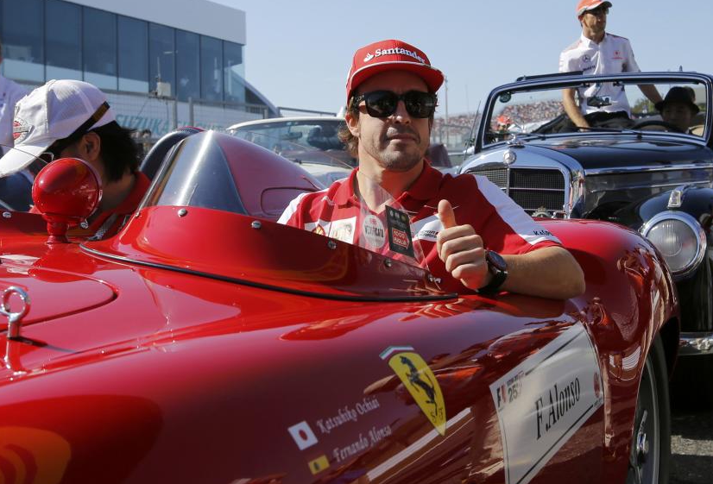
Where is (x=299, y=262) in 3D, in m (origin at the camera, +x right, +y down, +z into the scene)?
(-0.12, 0.04, 1.74)

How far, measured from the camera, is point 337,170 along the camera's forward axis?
24.0 feet

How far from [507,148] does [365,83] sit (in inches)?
138

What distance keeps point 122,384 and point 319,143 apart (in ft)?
25.3

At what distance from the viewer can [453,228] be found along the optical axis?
1.96m

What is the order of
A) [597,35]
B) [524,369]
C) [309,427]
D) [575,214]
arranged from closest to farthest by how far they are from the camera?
[309,427], [524,369], [575,214], [597,35]

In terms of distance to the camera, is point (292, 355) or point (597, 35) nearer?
point (292, 355)

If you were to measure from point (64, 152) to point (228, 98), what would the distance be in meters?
29.2

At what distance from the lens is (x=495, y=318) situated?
1726mm

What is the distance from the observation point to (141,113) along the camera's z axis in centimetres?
1370

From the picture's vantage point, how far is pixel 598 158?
5.53 metres

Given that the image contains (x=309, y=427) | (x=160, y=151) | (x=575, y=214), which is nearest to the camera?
(x=309, y=427)

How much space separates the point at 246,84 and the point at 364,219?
1319 inches

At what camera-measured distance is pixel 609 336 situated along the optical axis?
212 cm

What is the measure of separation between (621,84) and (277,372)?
5668mm

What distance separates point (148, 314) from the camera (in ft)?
4.78

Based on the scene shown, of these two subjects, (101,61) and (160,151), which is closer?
(160,151)

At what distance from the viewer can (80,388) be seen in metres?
1.05

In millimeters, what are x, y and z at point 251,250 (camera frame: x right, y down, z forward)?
(-212, 17, 1746)

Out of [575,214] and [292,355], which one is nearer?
[292,355]

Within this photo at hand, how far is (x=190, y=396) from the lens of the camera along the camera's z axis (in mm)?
1067

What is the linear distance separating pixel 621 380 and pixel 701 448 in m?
1.88

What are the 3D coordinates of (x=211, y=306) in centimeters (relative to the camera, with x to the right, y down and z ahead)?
(-25, 11, 152)
